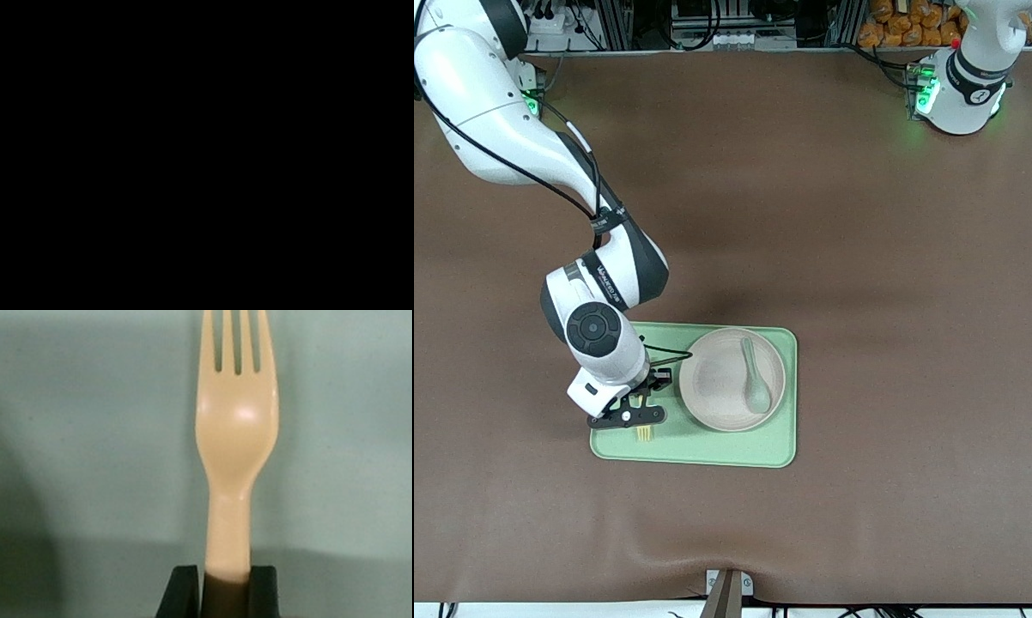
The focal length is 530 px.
[request] i need the depth for the spot at 227,333
[1] 0.158 m
[2] 0.073 m
[3] 0.749 m
[4] 0.344 m
[reply] 1
[request] Would the spot at 66,405 be farther from the viewpoint than the pale yellow fork seen at 236,416?
[1] Yes
[2] No
[reply] 1
[request] How much is the distance from the spot at 227,333 to the pale yellow fork seen at 236,416?
[1] 0.055 m
[2] 0.027 m
[3] 0.013 m
[4] 0.006 m
[reply] 2
